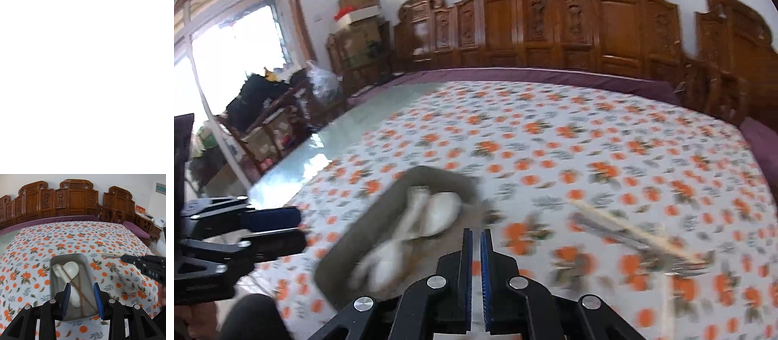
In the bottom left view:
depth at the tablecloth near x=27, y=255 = 14 in.
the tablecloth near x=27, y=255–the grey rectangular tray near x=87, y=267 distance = 12 in.
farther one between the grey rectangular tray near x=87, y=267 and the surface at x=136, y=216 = The surface at x=136, y=216.
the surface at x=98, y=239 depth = 20 in.
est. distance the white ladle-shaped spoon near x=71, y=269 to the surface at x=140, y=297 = 11 in.
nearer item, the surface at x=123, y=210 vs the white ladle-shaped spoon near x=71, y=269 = The white ladle-shaped spoon near x=71, y=269.
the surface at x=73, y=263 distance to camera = 12 in.
